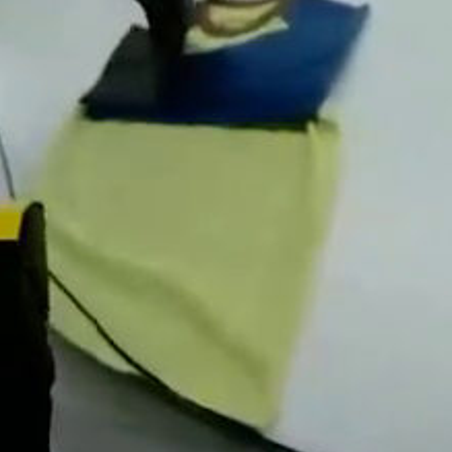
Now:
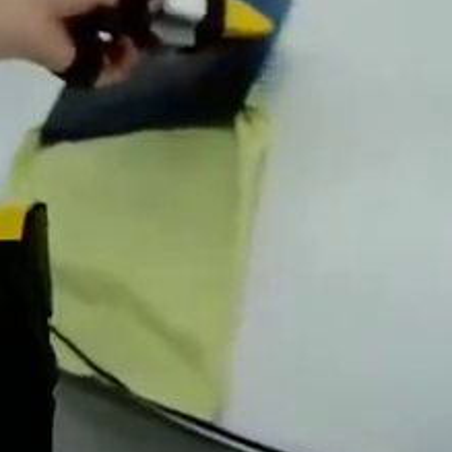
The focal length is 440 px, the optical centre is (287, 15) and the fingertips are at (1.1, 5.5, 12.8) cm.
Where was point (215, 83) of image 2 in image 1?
[284, 88]
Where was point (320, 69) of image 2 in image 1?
[389, 82]
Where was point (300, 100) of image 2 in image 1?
[371, 113]
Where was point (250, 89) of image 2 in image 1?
[323, 101]
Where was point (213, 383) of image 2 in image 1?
[270, 391]
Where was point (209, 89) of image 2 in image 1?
[276, 93]
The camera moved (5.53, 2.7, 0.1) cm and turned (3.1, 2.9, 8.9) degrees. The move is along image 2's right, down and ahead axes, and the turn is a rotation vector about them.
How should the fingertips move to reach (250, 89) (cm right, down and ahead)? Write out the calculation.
Match in image 1: (323, 101)
Lens distortion: small
Without the rotation = (323, 101) rotated by (-3.1, -2.9, -8.9) degrees = (316, 121)
Disparity in x = 316 - 250 = 66 px
Pixels from centre = 316 - 287 = 29 px
Depth = (focal length · move right - pixels from centre · move ahead) / disparity = (440 · 5.53 - 29 · 0.1) / 66 = (2433.2 - 2.9) / 66 = 2430.3 / 66 = 36.8 cm
Right of the camera = (x - centre x) · depth / focal length = (250 - 287) · 36.8 / 440 = -3.1 cm
Down from the camera = (y - centre y) · depth / focal length = (89 - 15) · 36.8 / 440 = 6.2 cm
From the fingertips = (right, down, depth) - fingertips = (-3.1, 6.2, 36.8) - (1.1, 5.5, 12.8) = (-4.2, 0.7, 24.0) cm
Between the fingers? no
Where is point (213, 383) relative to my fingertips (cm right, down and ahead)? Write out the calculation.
Match in image 1: (270, 391)
Lens distortion: too large to triangulate
Depth by eye ≈ 17.5 cm
Right of the camera ≈ -4.1 cm
Down from the camera ≈ 20.2 cm
From the fingertips = (right, down, depth) - fingertips = (-4.1, 20.2, 17.5) - (1.1, 5.5, 12.8) = (-5.2, 14.7, 4.7) cm
Between the fingers? no
